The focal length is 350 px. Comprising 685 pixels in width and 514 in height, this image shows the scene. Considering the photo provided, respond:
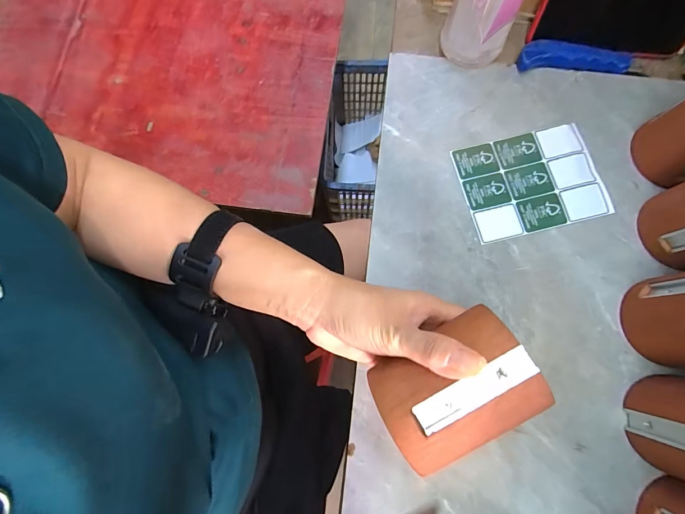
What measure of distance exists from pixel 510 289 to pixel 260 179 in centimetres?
45.8

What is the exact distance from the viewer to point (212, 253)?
10.41 inches

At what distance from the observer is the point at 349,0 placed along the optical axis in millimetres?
1086

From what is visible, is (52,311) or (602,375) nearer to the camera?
(52,311)

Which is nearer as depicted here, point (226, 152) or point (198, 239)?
point (198, 239)

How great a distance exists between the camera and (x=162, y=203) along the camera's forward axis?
0.265m

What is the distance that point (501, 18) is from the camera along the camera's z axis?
33.4cm

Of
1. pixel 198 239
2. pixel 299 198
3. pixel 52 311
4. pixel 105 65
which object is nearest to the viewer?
pixel 52 311

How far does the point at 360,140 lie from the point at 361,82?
17.4 cm

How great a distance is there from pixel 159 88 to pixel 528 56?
2.076 feet

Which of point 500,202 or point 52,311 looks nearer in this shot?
point 52,311

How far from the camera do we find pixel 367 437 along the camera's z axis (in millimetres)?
304

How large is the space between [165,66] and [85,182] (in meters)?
0.552

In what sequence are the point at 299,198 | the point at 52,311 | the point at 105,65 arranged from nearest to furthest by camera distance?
1. the point at 52,311
2. the point at 299,198
3. the point at 105,65

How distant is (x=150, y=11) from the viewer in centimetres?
70.9

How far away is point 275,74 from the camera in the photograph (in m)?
0.681

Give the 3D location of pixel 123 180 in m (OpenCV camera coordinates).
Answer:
(-0.162, -0.057, 0.261)

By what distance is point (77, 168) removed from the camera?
25.1 centimetres

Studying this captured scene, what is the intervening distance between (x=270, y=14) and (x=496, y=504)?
851 mm

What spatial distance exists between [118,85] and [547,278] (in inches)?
31.66

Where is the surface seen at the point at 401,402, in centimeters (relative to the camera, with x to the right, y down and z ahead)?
(3.8, 9.4, 22.7)

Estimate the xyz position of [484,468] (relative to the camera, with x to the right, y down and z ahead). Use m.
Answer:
(0.120, 0.179, 0.297)

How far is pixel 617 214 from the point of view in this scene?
1.134 feet
